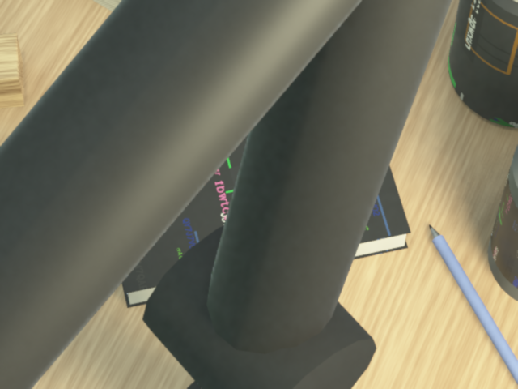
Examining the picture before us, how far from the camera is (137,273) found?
39.75 inches

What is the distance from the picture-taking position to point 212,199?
40.68 inches

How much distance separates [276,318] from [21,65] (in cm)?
39.2

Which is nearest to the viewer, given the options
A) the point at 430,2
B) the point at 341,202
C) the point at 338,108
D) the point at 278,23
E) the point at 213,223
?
the point at 278,23

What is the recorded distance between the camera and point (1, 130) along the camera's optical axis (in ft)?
3.538

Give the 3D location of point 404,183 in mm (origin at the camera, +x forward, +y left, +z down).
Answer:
(1064, -89, -7)

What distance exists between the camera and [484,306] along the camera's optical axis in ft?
3.339

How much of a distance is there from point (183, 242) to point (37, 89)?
153 mm

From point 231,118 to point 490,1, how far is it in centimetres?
47.2

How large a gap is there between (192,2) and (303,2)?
0.112 ft

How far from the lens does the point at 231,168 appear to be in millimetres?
1044

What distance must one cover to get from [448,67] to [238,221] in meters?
0.397

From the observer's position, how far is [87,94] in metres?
0.536

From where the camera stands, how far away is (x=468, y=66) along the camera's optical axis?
1.052 metres

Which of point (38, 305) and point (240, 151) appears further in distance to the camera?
point (240, 151)

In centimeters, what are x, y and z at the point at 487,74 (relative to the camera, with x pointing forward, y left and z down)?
(104.0, -13.7, -7.2)

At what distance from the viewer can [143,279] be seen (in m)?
1.008

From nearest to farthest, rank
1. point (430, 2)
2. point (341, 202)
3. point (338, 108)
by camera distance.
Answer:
point (430, 2) < point (338, 108) < point (341, 202)

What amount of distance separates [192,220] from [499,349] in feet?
0.639

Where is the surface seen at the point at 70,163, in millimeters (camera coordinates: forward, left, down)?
(534, 58, -10)

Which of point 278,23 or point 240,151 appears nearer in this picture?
point 278,23

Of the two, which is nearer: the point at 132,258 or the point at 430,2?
the point at 132,258

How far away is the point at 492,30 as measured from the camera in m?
1.002
